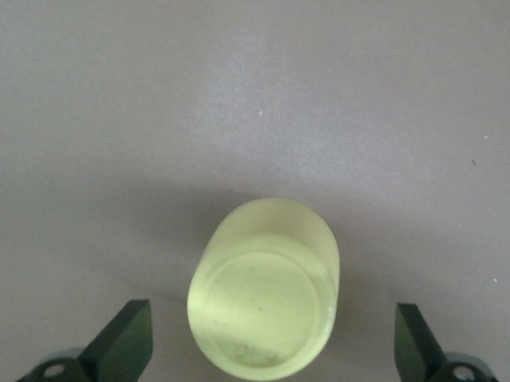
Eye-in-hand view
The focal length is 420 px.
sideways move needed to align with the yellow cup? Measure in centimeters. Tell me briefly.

My estimate is 0.5 cm left.

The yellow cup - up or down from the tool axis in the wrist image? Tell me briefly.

Up, in the camera frame.

